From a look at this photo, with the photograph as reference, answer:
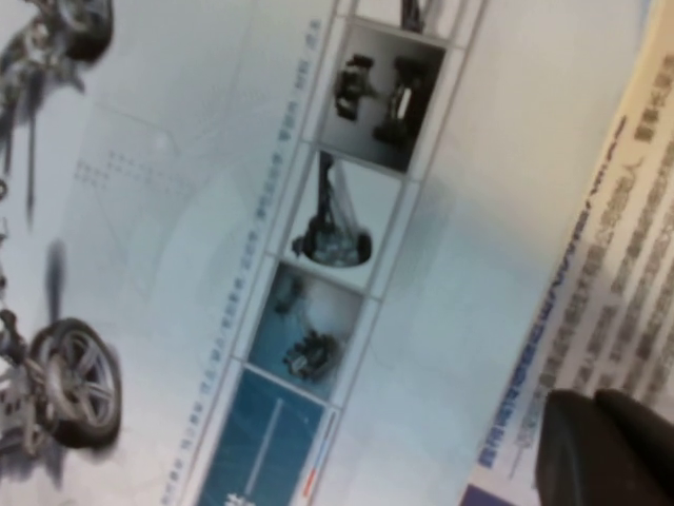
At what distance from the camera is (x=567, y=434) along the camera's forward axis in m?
0.10

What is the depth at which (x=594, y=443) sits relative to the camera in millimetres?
94

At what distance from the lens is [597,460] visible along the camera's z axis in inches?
3.50

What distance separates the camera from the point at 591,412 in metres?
0.10

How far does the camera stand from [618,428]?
3.89 inches

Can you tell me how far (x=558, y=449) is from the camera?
10.6 centimetres

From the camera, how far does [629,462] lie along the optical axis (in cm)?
8.9

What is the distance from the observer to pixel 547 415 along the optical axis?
0.377ft

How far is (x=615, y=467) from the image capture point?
0.285 feet
